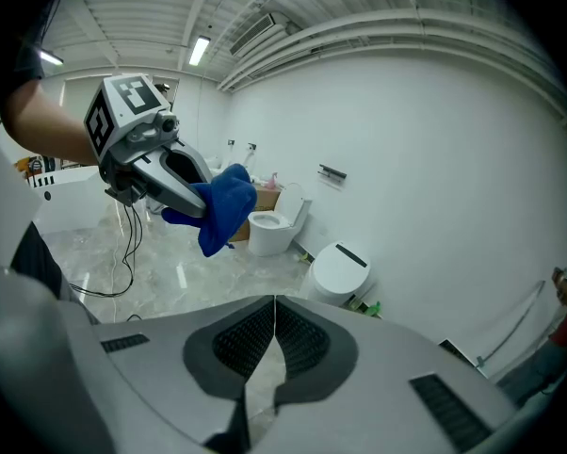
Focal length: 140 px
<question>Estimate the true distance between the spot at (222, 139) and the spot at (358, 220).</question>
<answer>458.6 centimetres.</answer>
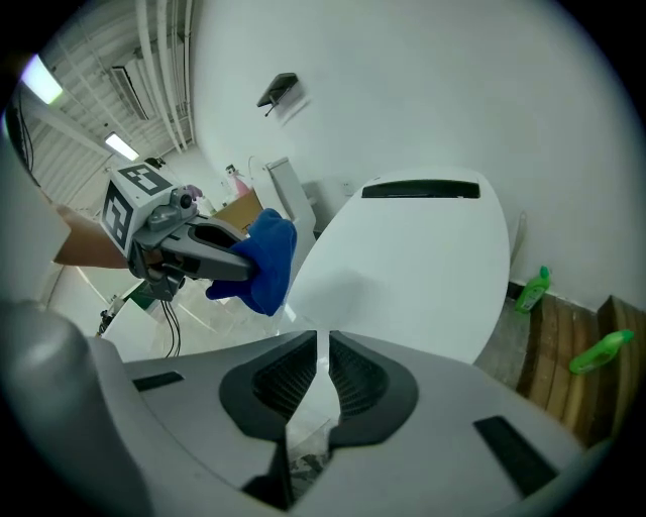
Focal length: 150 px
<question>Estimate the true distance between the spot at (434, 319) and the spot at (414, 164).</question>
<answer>54.4 centimetres.</answer>
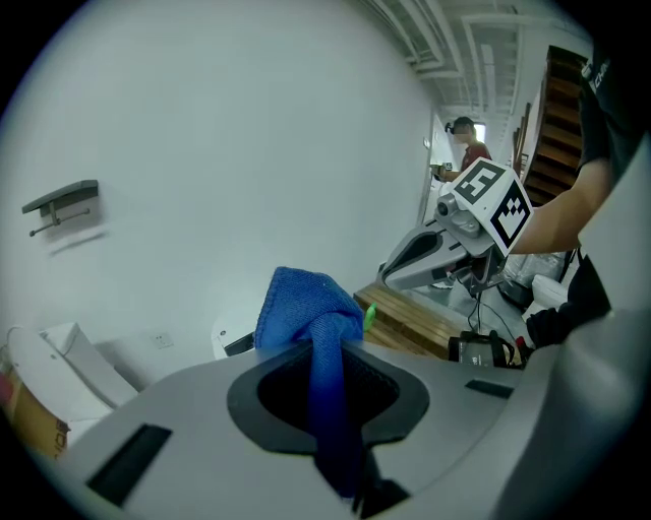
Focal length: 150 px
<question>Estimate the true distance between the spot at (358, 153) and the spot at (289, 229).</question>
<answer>63.4 centimetres.</answer>
